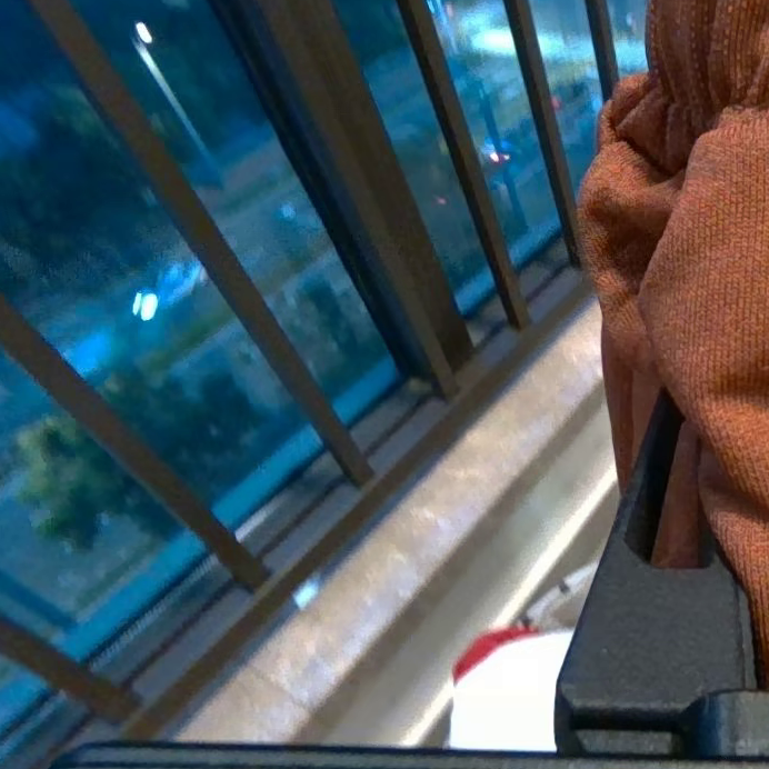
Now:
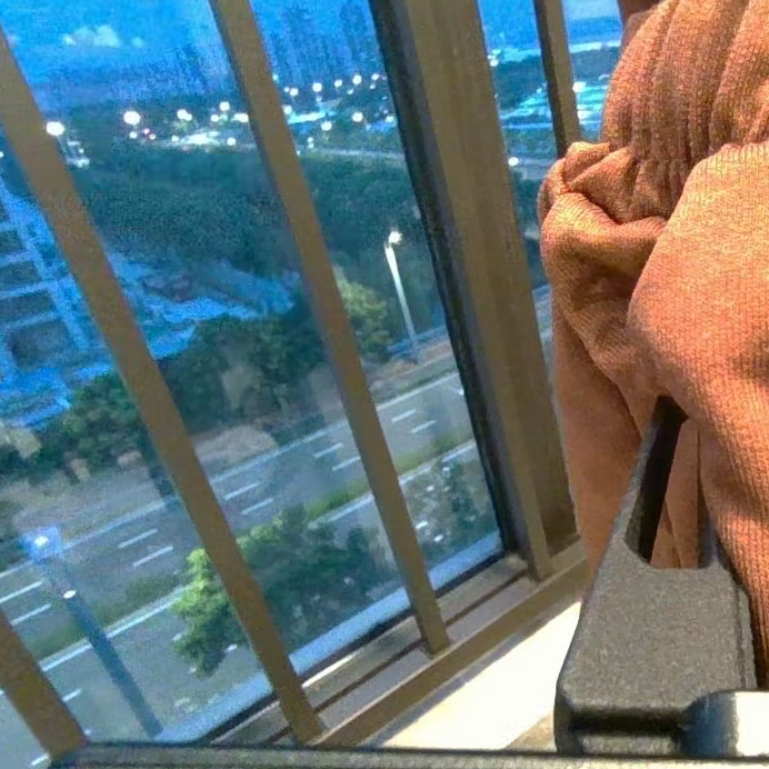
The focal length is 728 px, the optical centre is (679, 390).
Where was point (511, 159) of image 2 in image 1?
out of view
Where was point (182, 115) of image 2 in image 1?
out of view
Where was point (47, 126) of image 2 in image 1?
out of view
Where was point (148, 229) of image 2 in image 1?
out of view
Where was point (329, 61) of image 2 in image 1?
out of view
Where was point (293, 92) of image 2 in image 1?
out of view
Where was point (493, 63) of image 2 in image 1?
out of view
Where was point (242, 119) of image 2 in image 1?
out of view
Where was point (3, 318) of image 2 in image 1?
out of view
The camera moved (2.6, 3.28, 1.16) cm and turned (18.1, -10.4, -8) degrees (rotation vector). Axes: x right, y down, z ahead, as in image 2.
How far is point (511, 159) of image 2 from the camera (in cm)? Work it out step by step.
Match in image 1: out of view, so can't triangulate
Depth by eye: about 72.0 cm
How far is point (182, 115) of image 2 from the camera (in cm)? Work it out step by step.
Match in image 1: out of view, so can't triangulate
Depth by eye: about 51.5 cm
